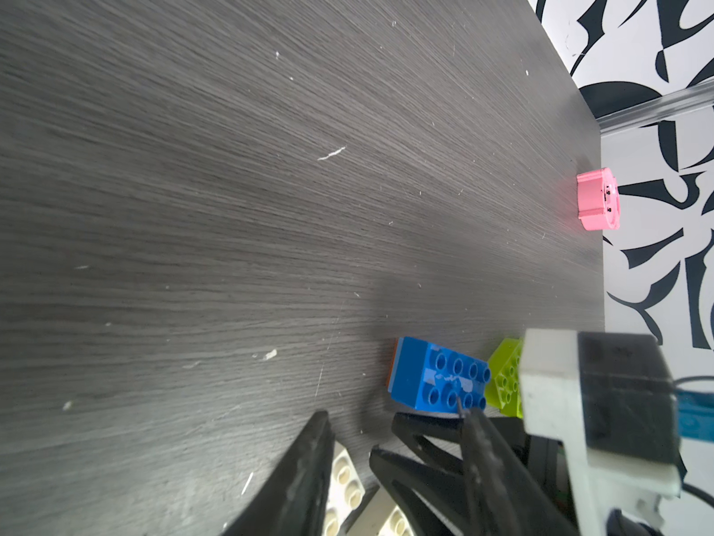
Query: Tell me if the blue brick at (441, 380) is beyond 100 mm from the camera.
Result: Yes
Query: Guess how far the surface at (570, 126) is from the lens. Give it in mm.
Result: 484 mm
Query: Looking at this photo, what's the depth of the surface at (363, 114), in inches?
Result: 8.1 in
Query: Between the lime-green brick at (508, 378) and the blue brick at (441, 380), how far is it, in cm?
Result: 14.7 cm
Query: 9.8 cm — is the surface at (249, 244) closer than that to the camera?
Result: No
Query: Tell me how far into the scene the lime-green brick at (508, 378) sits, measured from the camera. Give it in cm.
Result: 27.6 cm
